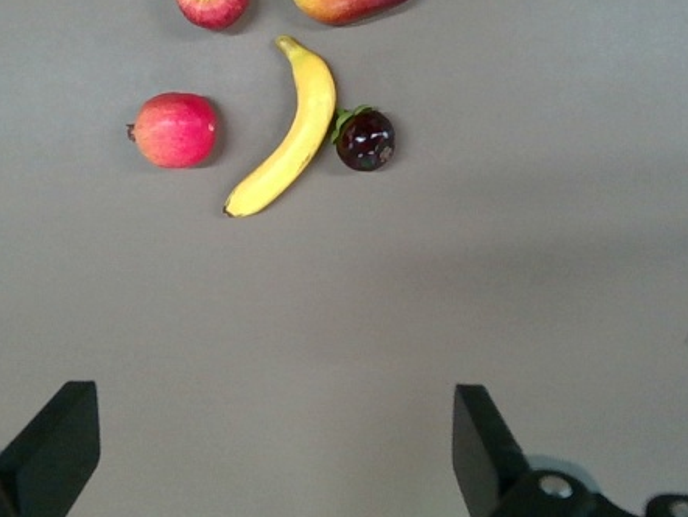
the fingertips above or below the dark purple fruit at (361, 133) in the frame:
below
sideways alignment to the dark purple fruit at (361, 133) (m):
0.056 right
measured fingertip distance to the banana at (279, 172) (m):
0.447
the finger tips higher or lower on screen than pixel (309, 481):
higher
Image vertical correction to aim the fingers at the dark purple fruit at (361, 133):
up
